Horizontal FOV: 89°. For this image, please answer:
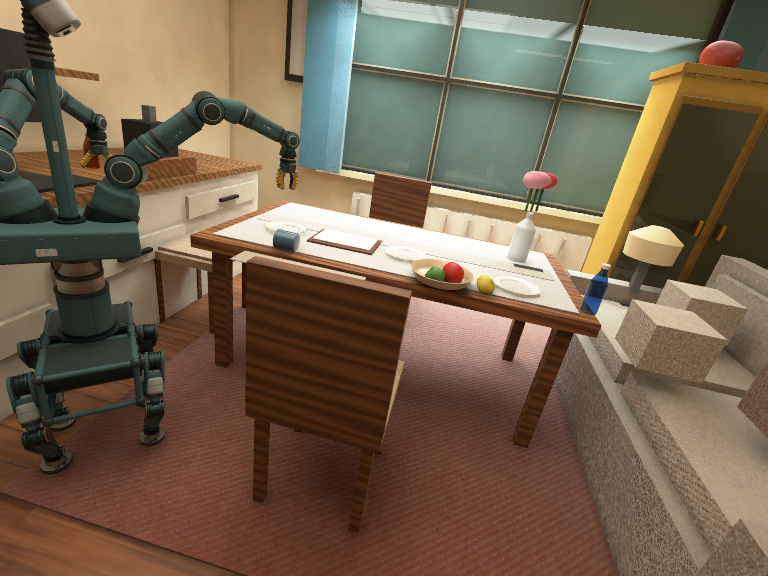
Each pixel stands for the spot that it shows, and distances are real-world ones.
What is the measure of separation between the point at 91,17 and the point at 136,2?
0.45 meters

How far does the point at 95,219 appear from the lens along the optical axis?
133.5 cm

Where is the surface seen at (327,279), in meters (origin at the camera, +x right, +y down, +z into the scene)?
(-0.151, -0.023, 1.034)

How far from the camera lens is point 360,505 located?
1.36 metres

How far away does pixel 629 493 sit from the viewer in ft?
4.83

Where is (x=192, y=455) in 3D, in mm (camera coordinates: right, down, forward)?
(-798, 698, 1617)

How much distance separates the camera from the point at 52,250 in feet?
3.98

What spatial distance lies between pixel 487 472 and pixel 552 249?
283.6cm

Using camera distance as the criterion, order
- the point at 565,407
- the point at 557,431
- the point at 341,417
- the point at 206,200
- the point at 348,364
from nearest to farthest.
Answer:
the point at 348,364, the point at 341,417, the point at 557,431, the point at 565,407, the point at 206,200

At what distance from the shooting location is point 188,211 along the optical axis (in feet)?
8.20

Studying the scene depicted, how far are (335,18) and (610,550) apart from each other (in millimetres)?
4275

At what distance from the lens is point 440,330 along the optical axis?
2928 millimetres

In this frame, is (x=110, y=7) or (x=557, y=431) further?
(x=110, y=7)

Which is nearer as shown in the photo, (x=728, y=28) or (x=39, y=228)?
(x=39, y=228)

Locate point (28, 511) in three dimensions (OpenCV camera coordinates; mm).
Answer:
(-1226, 771, 1338)

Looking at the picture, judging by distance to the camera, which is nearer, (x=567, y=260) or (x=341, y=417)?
(x=341, y=417)

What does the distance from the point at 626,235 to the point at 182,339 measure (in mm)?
3010

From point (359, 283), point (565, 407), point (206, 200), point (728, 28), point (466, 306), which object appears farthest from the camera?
point (728, 28)

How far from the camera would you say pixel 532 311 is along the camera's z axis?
1610 millimetres

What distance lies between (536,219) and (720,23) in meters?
2.00

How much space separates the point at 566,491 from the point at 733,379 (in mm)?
995

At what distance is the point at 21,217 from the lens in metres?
1.22

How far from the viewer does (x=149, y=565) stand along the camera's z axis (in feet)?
4.08
